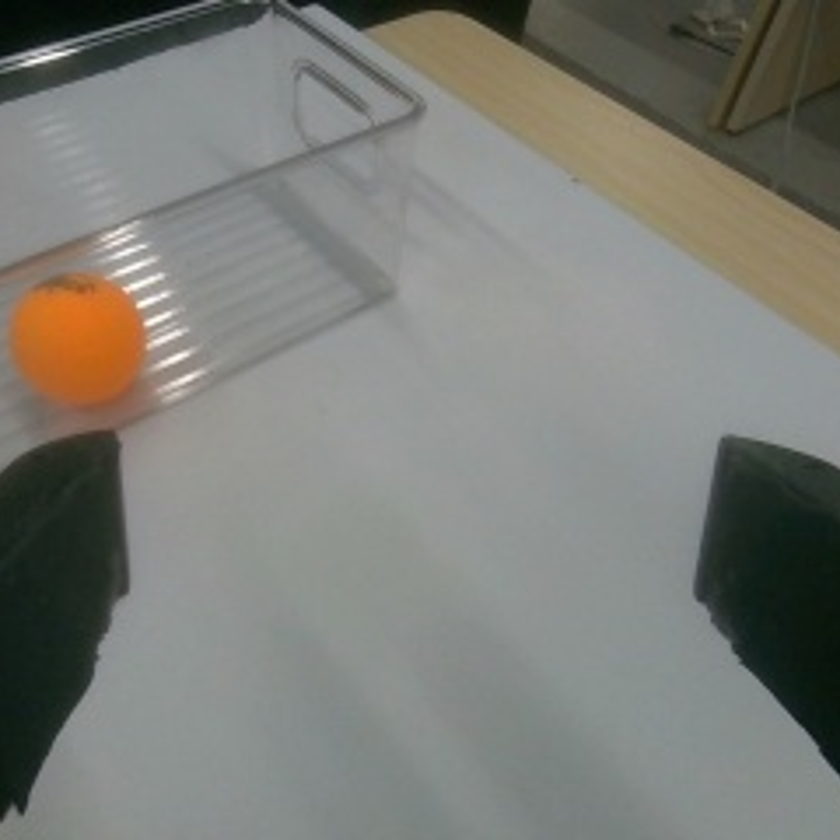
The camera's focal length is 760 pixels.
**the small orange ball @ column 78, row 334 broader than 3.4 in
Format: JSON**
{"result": false}

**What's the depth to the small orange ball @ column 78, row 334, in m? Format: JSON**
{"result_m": 0.220}

